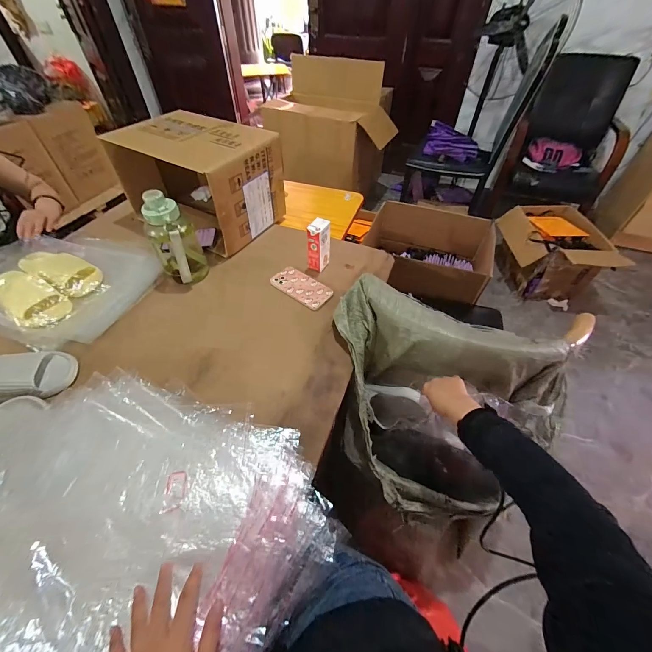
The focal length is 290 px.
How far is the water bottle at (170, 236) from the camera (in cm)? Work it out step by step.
Edge pixels: (149, 190), (196, 283)
Real size parallel to the image plane: about 25.6 cm
Size in pixels = sqrt((196 - 149)^2 + (283 - 190)^2) = 104 px
Distance from the camera = focal length * real size / size in pixels = 290 * 25.6 / 104 = 71.4 cm
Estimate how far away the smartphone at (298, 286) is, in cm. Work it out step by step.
Edge pixels: (277, 273), (326, 302)
Real size parallel to the image plane: about 15.0 cm
Size in pixels = sqrt((326 - 277)^2 + (302 - 273)^2) = 57 px
Distance from the camera = focal length * real size / size in pixels = 290 * 15.0 / 57 = 76.3 cm
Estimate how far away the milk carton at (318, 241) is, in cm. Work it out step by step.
Edge pixels: (318, 217), (318, 272)
Real size parallel to the image plane: about 14.7 cm
Size in pixels = 272 - 217 = 55 px
Distance from the camera = focal length * real size / size in pixels = 290 * 14.7 / 55 = 77.5 cm
